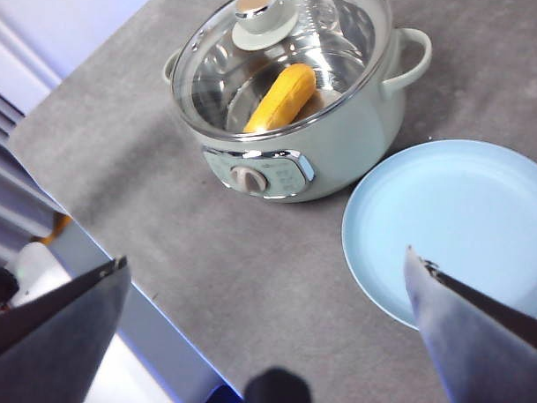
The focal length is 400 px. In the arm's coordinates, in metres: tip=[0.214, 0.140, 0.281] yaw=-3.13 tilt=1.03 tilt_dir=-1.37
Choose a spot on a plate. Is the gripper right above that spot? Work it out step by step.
Plate: at (458, 227)
Spot straight below the gripper: (360, 400)
Gap right in the image: about 0.114 m
Gap up in the image: about 0.144 m
Image right, in the arm's axes = (cos(yaw), sin(yaw)) = (cos(-3.13), sin(-3.13)) = (-1.000, -0.012)
Image up, in the arm's axes = (-sin(yaw), cos(yaw)) = (0.012, -1.000)
Move = gap right * image right + gap up * image up = 0.114 * (-1.000, -0.012) + 0.144 * (0.012, -1.000) = (-0.112, -0.145) m
Goal = tip + move = (0.214, 0.140) + (-0.112, -0.145) = (0.102, -0.005) m
Length of the move = sqrt((-0.112)^2 + (-0.145)^2) = 0.183 m
Lined up (within 0.02 m)? 0.183 >= 0.02, so no
